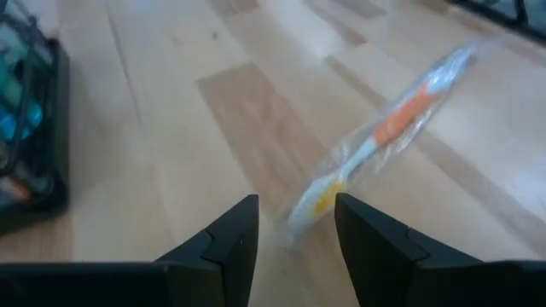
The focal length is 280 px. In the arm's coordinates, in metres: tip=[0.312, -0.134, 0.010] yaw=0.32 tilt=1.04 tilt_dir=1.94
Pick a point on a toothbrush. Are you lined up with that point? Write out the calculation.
Toothbrush: pixel (317, 199)
Going straight down, the gripper lands at: (300, 228)
Offset right in the image ≈ 0.009 m
Offset up in the image ≈ 0.015 m
Image right, in the arm's axes = (cos(yaw), sin(yaw)) = (cos(0.32), sin(0.32)) = (0.949, 0.315)
Image up, in the arm's axes = (-sin(yaw), cos(yaw)) = (-0.315, 0.949)
Move = offset right × image right + offset up × image up = 0.009 × (0.949, 0.315) + 0.015 × (-0.315, 0.949) = (0.004, 0.017) m
Goal = tip + move = (0.312, -0.134) + (0.004, 0.017) = (0.316, -0.117) m
Length of the move = √(0.004² + 0.017²) = 0.017 m
Lined up (within 0.02 m)? 0.017 < 0.02, so yes
